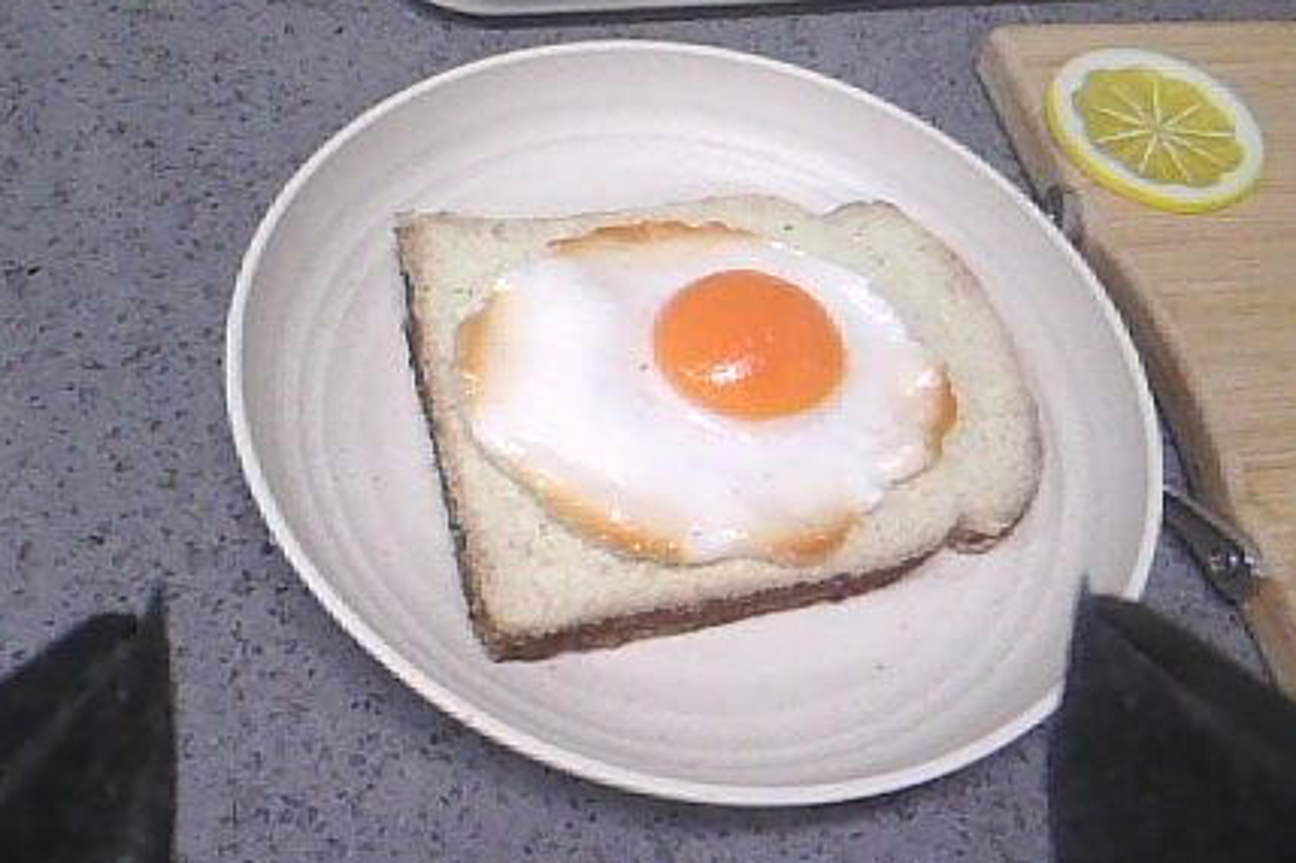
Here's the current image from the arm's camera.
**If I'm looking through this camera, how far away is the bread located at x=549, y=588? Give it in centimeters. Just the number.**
28.4

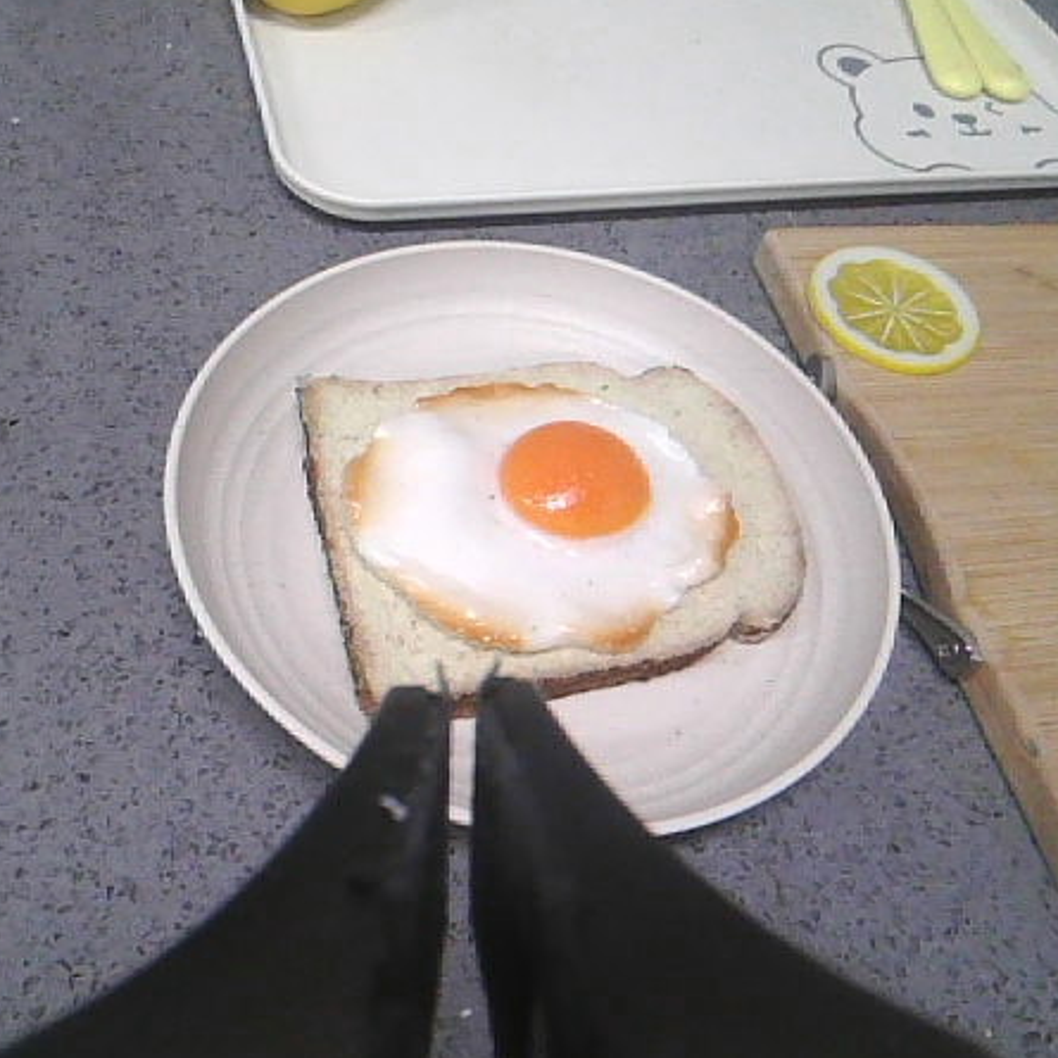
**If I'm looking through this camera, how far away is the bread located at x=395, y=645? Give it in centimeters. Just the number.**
28.8

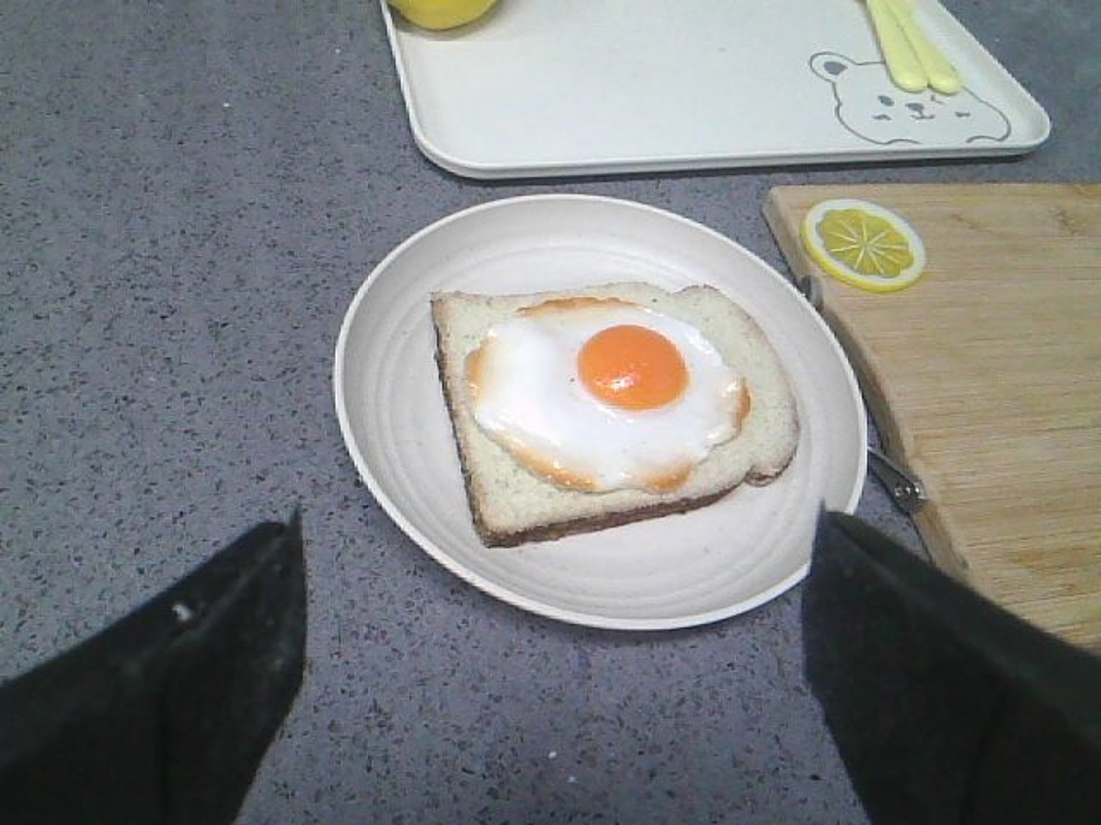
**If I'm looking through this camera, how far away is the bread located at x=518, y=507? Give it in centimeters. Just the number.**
28.3

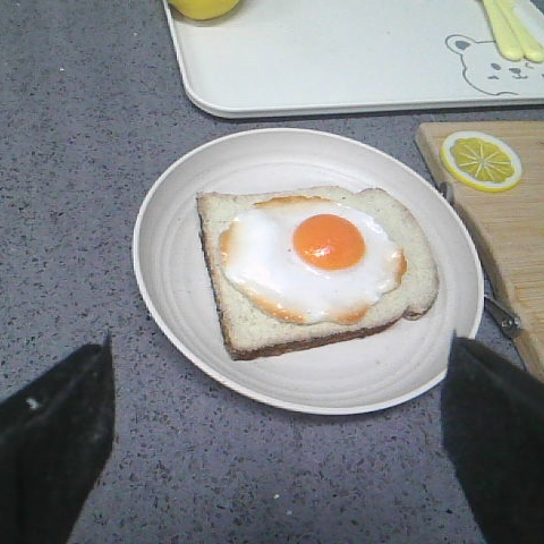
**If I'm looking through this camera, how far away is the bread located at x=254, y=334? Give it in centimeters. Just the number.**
28.3

